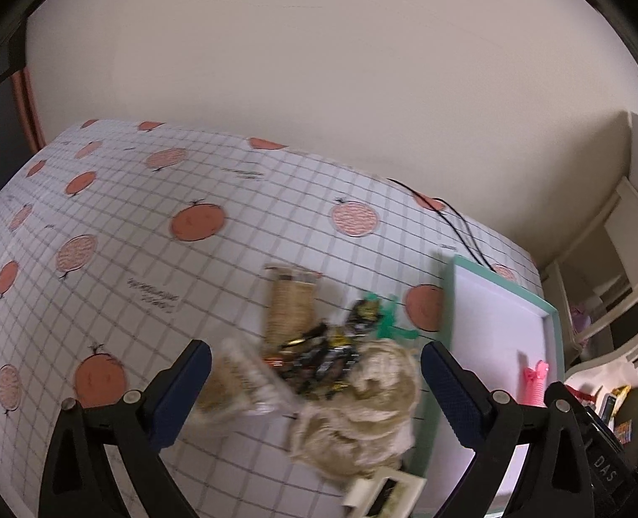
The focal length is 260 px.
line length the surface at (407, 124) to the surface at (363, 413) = 0.406 metres
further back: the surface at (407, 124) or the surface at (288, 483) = the surface at (407, 124)
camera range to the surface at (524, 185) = 0.347 metres
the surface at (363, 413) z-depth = 0.154 metres
